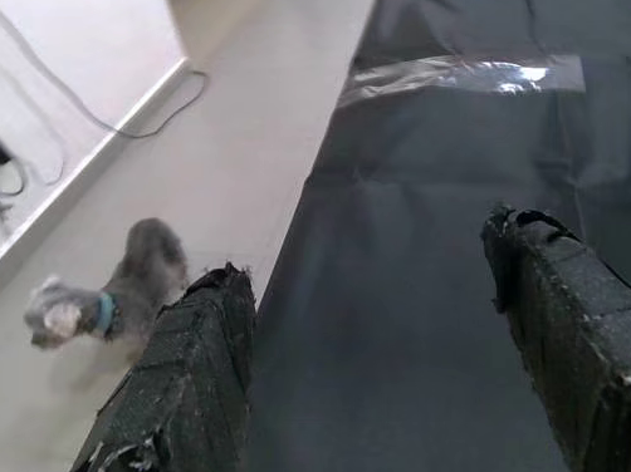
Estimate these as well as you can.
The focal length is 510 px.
Q: Tell me if the spot at (337, 240) is nearer to the camera than 0.2 metres.
A: No.
Q: between the spot at (592, 285) and the spot at (289, 340) which is further from camera
A: Of the two, the spot at (592, 285) and the spot at (289, 340), the farther is the spot at (289, 340).
Q: I'm wondering how far the spot at (203, 409) is from the spot at (529, 131).
A: Taking depth into account, the spot at (529, 131) and the spot at (203, 409) are 0.295 metres apart.
Q: For this photo, is the spot at (571, 48) or the spot at (529, 131) closer to the camera?
A: In the depth comparison of the spot at (571, 48) and the spot at (529, 131), the closer one is the spot at (529, 131).
